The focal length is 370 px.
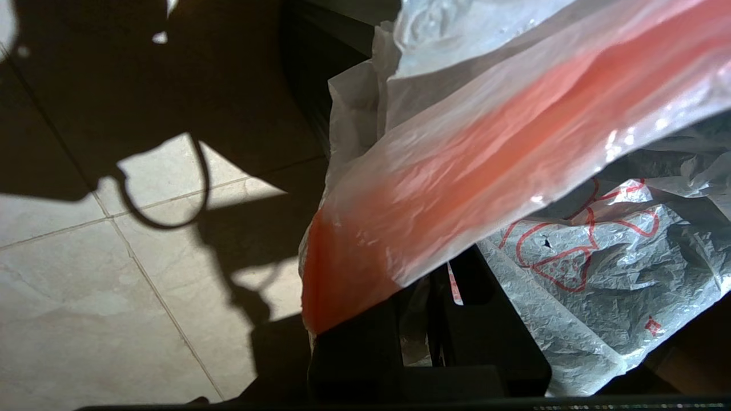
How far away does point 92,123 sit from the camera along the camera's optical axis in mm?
286

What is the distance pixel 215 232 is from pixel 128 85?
5.85 inches

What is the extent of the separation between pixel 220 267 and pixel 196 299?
0.048 m

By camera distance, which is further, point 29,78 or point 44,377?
point 44,377

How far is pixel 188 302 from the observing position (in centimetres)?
39.7

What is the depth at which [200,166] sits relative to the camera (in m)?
0.332

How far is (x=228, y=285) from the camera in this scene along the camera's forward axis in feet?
1.328

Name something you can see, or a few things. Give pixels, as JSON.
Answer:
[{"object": "black bin", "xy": [311, 85]}]

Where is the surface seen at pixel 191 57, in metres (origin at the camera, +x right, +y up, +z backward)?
(-0.137, 0.119, -0.292)

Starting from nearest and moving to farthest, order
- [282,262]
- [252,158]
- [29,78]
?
[29,78] < [252,158] < [282,262]

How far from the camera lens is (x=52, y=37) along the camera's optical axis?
255 mm

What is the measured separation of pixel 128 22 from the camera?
10.50 inches

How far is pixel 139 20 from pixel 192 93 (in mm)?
59

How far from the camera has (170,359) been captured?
16.85 inches

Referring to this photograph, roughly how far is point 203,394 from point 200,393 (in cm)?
2.3

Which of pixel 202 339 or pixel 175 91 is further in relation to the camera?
pixel 202 339

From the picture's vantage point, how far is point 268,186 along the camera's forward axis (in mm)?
366

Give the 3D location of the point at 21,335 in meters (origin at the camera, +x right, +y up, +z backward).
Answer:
(-0.322, -0.119, -0.348)
